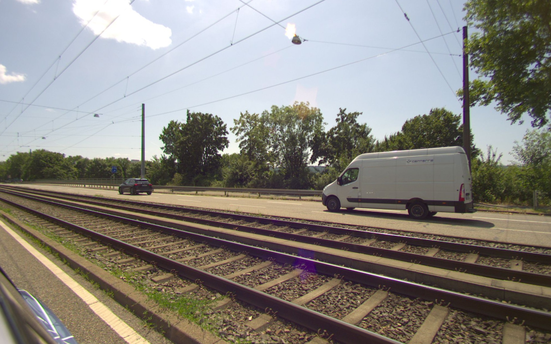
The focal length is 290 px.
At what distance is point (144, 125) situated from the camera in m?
44.4

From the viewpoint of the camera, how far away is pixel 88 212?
1186cm

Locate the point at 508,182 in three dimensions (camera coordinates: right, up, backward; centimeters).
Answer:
(768, -36, -928)

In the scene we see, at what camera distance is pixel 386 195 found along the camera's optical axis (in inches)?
465

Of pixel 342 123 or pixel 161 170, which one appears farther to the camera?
pixel 161 170

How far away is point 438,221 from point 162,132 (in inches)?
1608

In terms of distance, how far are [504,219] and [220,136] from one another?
31.9 meters

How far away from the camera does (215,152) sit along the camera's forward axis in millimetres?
38270

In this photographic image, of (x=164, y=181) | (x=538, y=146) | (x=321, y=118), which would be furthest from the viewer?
(x=164, y=181)

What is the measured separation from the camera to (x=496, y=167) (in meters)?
9.53

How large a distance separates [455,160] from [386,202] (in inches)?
113

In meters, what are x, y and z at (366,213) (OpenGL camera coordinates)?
(4.08, -1.77, -12.34)

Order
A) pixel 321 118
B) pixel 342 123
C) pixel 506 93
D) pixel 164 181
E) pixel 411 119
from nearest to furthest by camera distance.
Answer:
pixel 506 93, pixel 321 118, pixel 342 123, pixel 411 119, pixel 164 181

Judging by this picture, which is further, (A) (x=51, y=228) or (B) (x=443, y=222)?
(B) (x=443, y=222)

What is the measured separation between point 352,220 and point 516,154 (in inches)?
224

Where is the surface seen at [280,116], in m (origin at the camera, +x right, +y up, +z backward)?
(0.95, 5.58, -30.05)

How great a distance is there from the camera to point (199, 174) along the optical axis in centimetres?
3779

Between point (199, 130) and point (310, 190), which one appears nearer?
point (310, 190)

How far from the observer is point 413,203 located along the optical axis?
11136mm

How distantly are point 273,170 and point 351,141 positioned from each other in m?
12.4

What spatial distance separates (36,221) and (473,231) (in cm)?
1441

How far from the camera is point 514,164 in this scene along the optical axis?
924 centimetres

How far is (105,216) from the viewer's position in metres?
10.7
